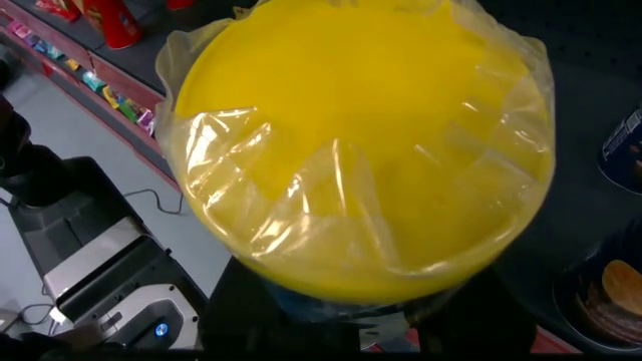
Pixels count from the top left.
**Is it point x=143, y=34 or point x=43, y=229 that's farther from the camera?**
The farther one is point x=143, y=34.

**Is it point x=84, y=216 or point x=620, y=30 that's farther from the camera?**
The farther one is point x=84, y=216.

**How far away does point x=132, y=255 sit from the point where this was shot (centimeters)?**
49.0 cm, roughly.

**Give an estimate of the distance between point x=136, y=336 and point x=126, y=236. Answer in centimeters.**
approx 14.6 cm

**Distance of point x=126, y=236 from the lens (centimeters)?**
The depth is 49.6 cm.

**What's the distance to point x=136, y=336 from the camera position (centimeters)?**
About 43.6 cm.

